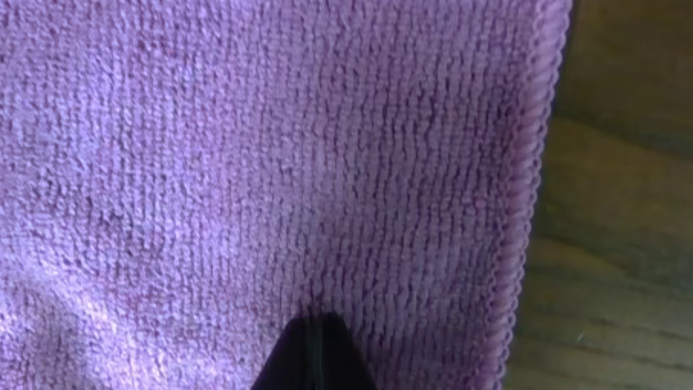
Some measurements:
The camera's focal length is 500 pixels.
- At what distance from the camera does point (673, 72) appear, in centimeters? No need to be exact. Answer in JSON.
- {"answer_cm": 8}
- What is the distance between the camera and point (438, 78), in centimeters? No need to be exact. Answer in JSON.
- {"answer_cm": 8}
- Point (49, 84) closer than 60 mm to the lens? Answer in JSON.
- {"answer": false}
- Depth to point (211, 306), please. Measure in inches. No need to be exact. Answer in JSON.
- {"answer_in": 4}
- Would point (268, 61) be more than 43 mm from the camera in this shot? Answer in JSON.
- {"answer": true}
